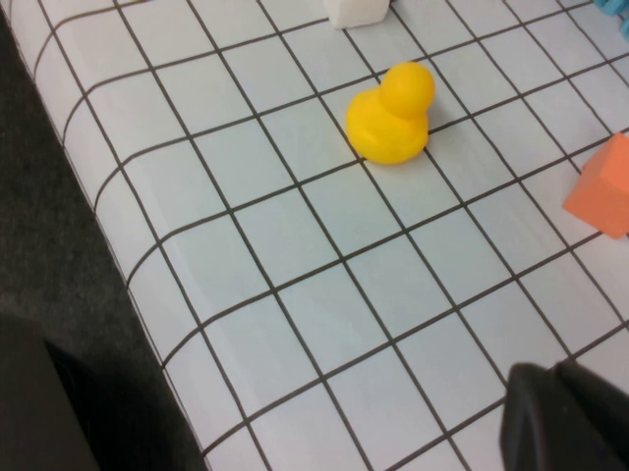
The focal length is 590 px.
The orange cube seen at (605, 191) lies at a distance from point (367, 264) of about sixteen centimetres.
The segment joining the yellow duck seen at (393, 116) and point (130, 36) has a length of nineteen centimetres.
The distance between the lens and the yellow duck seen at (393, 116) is thirty-eight centimetres.
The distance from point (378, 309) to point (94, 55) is twenty-five centimetres.
